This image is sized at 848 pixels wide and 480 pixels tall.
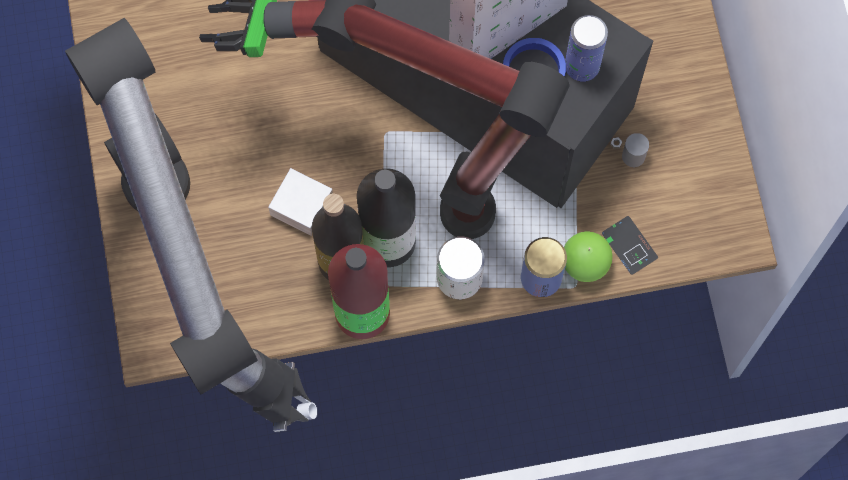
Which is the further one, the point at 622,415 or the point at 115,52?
the point at 622,415

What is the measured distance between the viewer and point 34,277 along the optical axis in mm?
3973

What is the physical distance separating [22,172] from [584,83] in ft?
5.105

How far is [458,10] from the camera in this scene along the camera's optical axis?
9.088ft

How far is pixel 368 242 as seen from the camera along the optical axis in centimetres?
303.3

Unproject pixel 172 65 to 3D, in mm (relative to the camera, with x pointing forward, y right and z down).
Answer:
(3229, -417, -289)

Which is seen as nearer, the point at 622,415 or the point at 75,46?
the point at 75,46

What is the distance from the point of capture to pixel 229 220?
3.151m

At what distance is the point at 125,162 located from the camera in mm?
2582

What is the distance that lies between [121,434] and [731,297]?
1232 millimetres

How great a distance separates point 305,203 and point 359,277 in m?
0.314

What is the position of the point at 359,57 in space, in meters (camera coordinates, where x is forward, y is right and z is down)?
(3.132, -0.104, -0.293)

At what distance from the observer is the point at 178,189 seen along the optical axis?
8.531 ft

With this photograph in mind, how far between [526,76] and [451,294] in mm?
627

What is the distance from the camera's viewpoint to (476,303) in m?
3.111

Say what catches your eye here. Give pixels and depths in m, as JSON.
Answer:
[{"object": "card", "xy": [630, 245], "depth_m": 3.138}]

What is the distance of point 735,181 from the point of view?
10.403 feet

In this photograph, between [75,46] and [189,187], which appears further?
[189,187]
